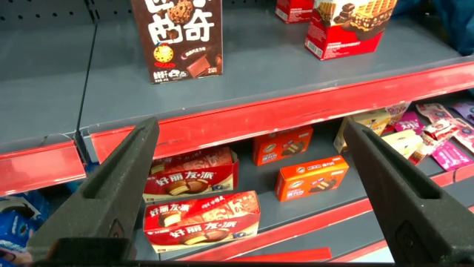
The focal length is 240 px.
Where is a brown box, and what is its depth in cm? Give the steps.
Pixel: (178, 23)
Endpoints: (141, 41), (221, 40)
Apparent size = √((221 − 141)² + (41 − 40)²) = 80 px
Physical size ≈ 8.9 cm
Distance = focal length × physical size / apparent size = 240 × 8.9 / 80 = 26.7 cm
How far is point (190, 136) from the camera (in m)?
0.278
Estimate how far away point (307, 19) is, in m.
0.464
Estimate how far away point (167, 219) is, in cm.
49.6
